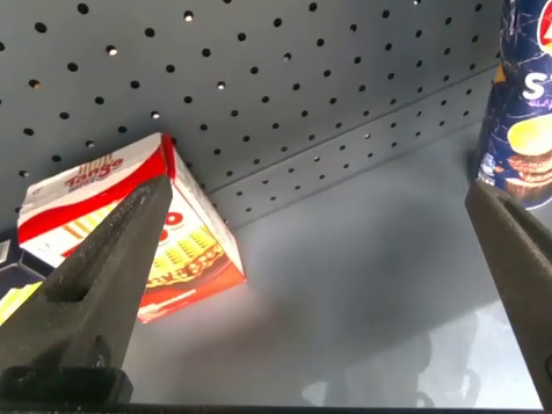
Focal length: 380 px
**What's the camera's distance to the chip can at 550,97?**
approx. 9.4 inches

**Pixel 37,87 — depth?**
approx. 10.0 inches

**camera to pixel 309,304 distance pls**
approx. 12.6 inches

**Work out which of pixel 310,197 and pixel 393,264 is closer to the camera.**
pixel 393,264

**Tell me the distance from the viewpoint to pixel 168,245.**
approx. 11.7 inches

